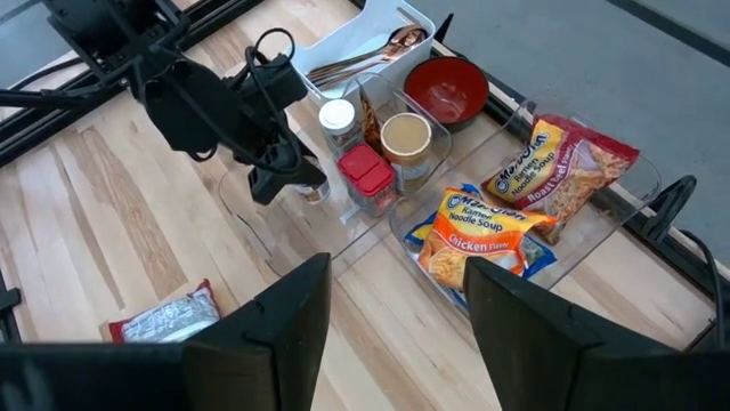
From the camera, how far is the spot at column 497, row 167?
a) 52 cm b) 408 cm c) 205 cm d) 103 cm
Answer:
a
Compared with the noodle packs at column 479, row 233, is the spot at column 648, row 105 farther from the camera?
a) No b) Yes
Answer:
b
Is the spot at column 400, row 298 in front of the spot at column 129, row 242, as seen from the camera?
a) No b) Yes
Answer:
b
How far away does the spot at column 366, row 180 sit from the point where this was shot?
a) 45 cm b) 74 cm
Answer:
a
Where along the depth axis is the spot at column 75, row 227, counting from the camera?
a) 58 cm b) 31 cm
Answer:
a
